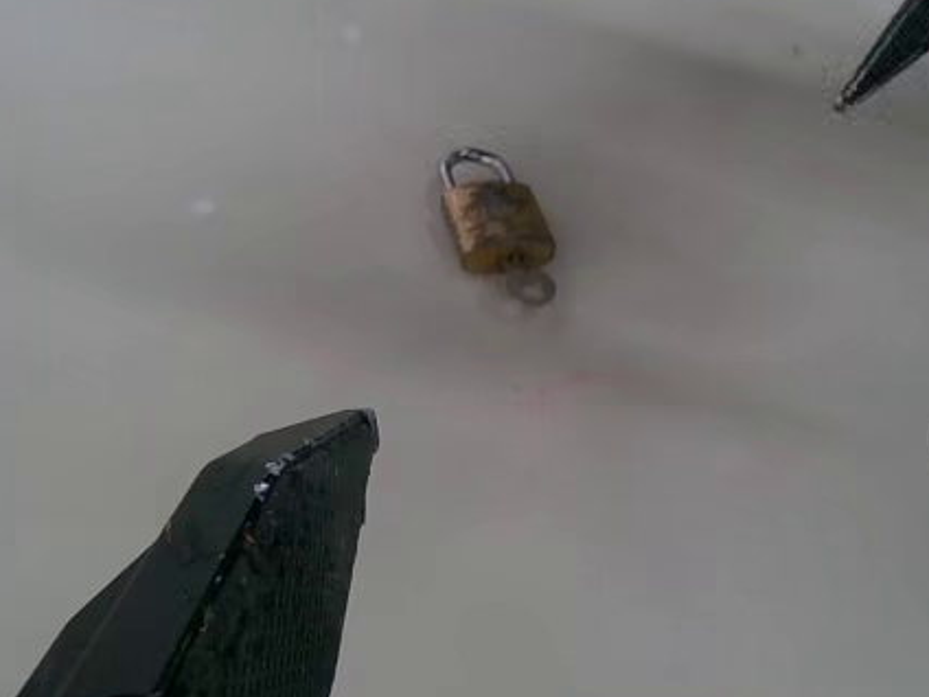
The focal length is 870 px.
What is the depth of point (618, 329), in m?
0.204
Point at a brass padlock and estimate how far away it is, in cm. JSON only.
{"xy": [496, 218], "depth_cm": 21.1}
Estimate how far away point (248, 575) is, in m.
0.066
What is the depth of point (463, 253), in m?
0.205
